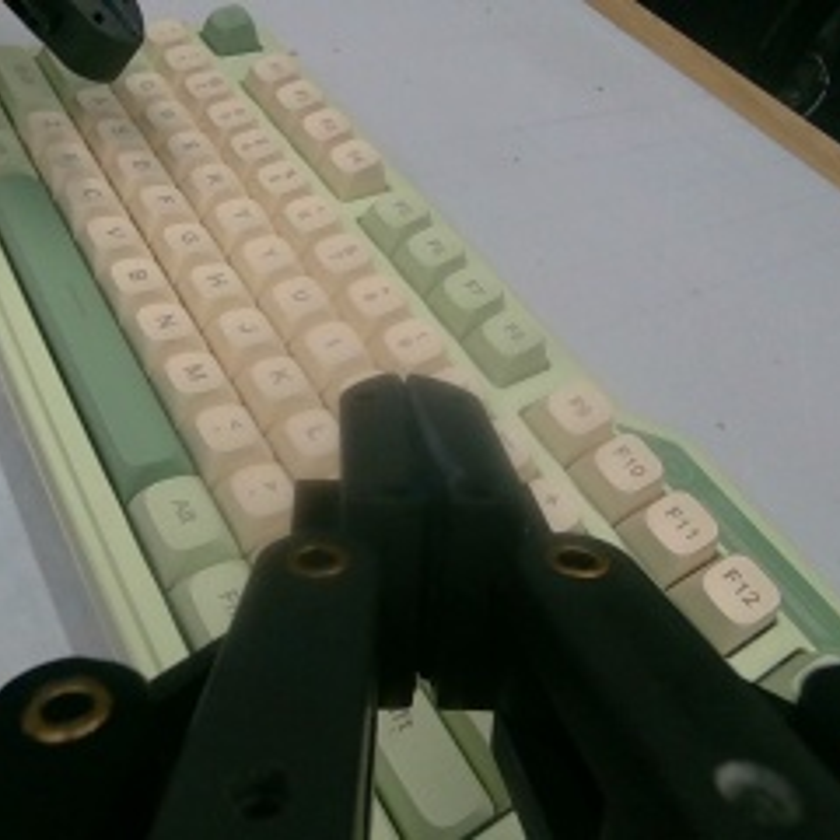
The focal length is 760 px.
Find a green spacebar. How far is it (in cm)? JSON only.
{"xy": [145, 456], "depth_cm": 17.3}
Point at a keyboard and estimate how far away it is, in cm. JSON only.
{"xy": [215, 271], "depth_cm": 21.3}
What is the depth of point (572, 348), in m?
0.270
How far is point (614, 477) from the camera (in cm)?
18.5
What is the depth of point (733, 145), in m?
0.397
